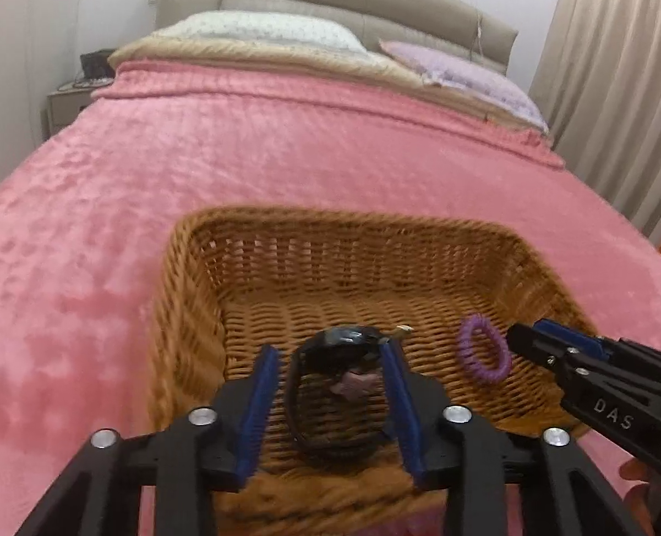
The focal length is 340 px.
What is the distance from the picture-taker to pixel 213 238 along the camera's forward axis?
208 mm

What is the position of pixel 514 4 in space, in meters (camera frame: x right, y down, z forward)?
(1.164, -1.669, 1.406)

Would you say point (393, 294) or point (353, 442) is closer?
point (353, 442)

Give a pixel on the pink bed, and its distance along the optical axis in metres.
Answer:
(57, 235), 0.237 metres

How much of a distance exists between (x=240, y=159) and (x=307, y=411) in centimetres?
35.5

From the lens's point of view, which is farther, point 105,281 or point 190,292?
point 105,281

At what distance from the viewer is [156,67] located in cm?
73.0

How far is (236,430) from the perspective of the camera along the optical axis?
7.6 cm

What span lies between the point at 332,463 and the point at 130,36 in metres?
1.92

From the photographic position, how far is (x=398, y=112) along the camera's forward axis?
86.2 centimetres

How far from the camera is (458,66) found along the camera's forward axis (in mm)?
1067

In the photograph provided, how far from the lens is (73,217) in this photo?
26.1 cm

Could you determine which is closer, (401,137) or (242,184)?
(242,184)

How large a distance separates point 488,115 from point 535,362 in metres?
1.27

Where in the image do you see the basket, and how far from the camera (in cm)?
[189,300], 16.4 cm

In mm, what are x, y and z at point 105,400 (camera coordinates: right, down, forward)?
(-128, 75, 151)

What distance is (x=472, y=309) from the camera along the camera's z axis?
0.883 ft

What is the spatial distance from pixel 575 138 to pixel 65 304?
2.34m

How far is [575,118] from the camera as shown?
1.54 meters
